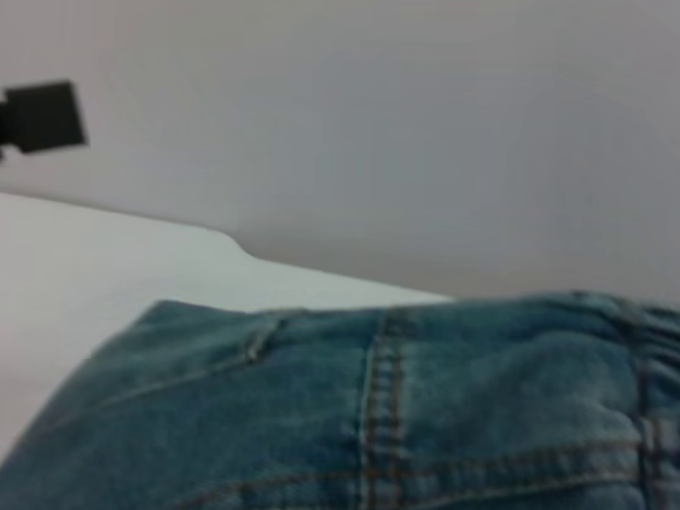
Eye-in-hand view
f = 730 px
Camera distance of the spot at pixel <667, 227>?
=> 32 centimetres
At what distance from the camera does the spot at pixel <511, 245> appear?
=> 37 centimetres
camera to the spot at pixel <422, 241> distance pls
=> 40 centimetres
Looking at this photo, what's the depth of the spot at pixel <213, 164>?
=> 46 centimetres
